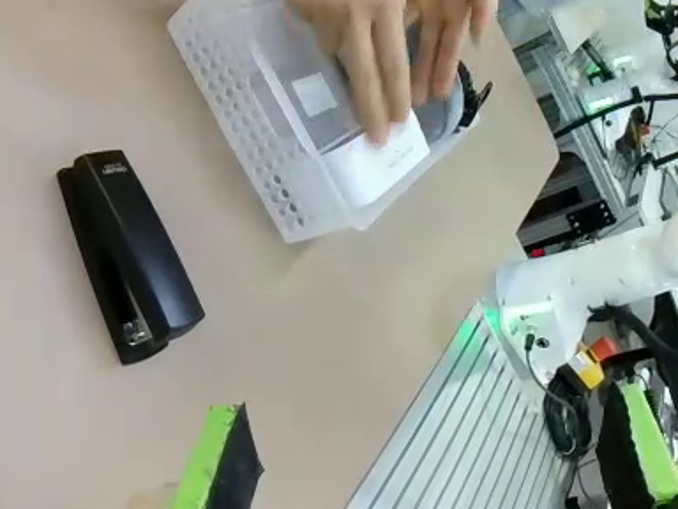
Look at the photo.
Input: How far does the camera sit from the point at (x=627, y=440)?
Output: Looks like 11.7 centimetres.
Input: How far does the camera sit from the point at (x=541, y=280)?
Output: Looks like 99.6 centimetres.
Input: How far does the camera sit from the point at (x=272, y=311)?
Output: Looks like 46.3 centimetres.
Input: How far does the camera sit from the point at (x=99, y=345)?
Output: Looks like 35.1 centimetres.
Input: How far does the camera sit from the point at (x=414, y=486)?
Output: Looks like 74.4 centimetres.
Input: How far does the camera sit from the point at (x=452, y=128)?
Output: Looks like 58.7 centimetres.
